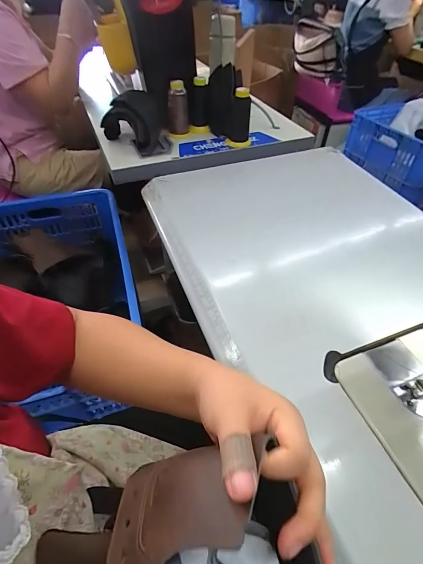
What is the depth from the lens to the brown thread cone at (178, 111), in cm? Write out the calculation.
Edge pixels: (176, 79), (179, 136)
Actual size parallel to the image plane ≈ 14.2 cm
Apparent size = √((179 − 176)² + (136 − 79)²) = 57 px
Focal length ≈ 300 px
Depth = focal length × actual size / apparent size = 300 × 14.2 / 57 = 74.7 cm
